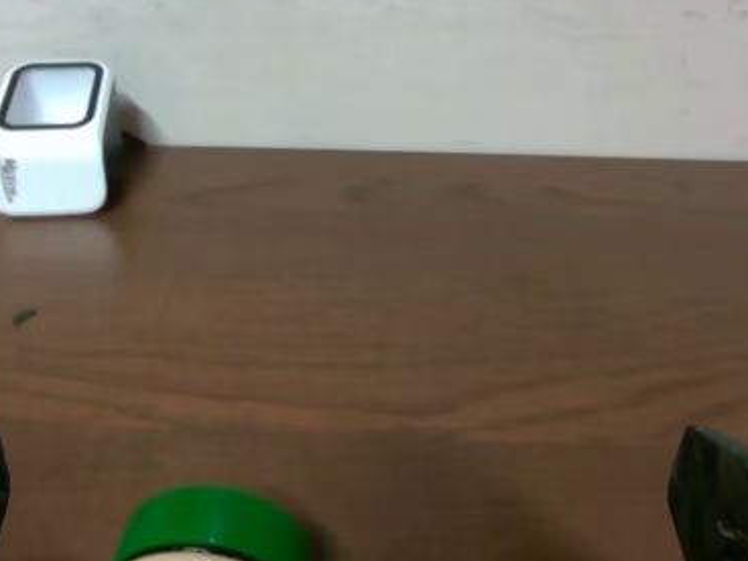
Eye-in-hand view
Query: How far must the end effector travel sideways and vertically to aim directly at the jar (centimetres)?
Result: Left 3.6cm, then down 9.2cm
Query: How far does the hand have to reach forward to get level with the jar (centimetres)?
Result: 7.0cm
